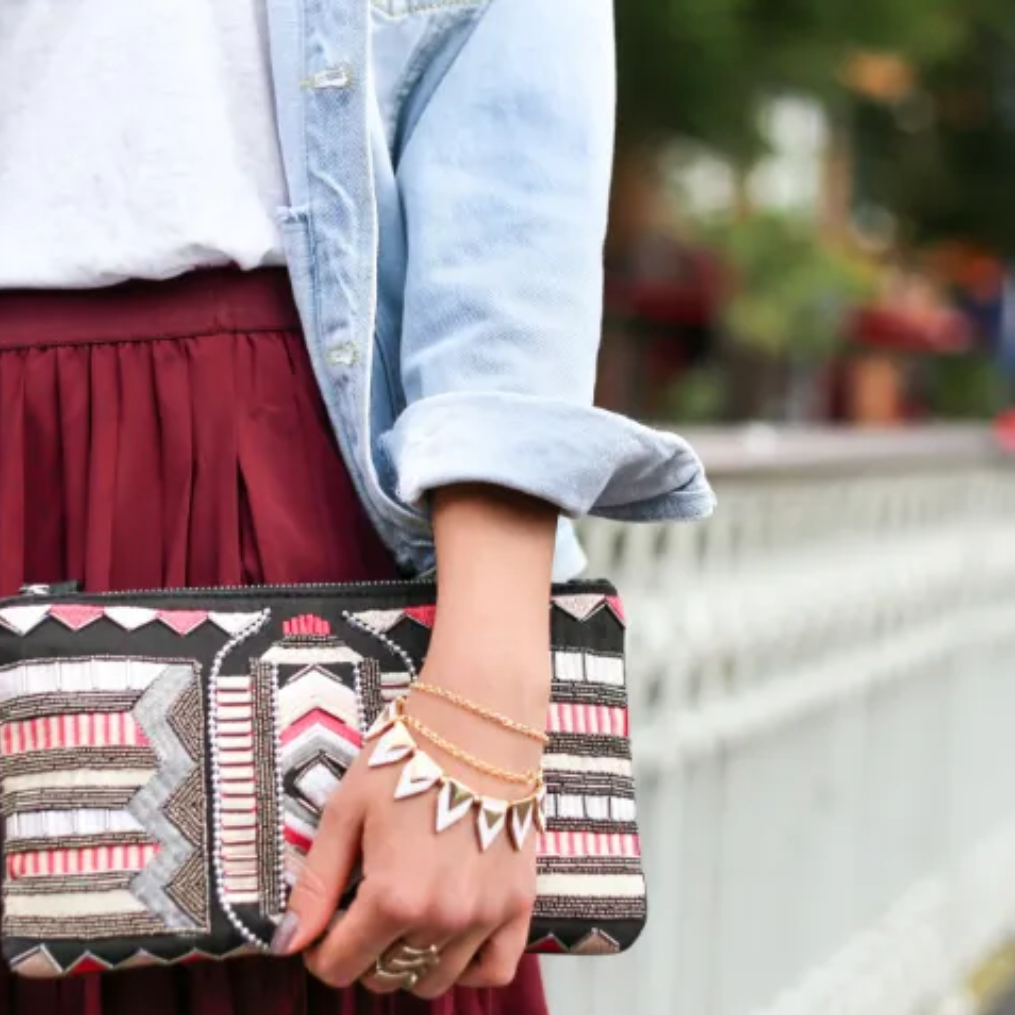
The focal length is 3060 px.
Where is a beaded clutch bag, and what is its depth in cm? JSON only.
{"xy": [252, 762], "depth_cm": 130.9}
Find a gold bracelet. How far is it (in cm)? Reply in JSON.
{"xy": [452, 788], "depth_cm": 127.2}
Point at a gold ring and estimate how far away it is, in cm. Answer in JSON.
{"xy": [405, 964], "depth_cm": 129.3}
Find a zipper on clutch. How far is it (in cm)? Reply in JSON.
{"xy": [250, 590], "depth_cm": 131.5}
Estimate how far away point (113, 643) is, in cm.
128.8
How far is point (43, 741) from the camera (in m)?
1.282
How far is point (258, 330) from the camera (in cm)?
136.9
